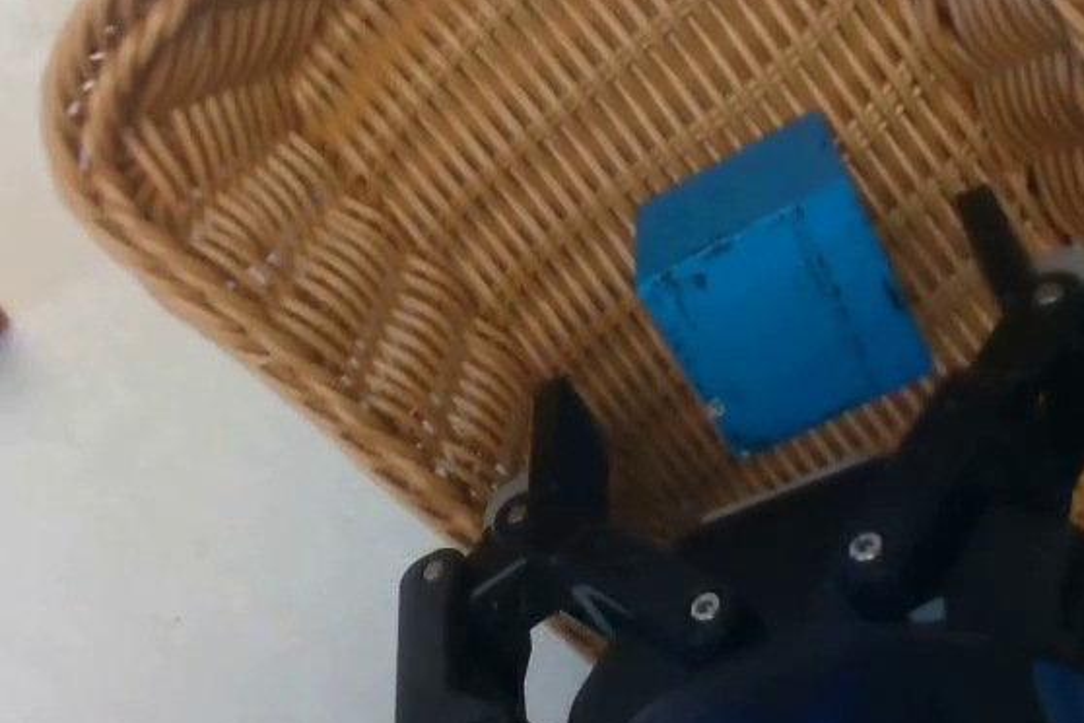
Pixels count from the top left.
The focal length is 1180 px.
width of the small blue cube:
4.8cm
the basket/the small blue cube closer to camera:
the small blue cube
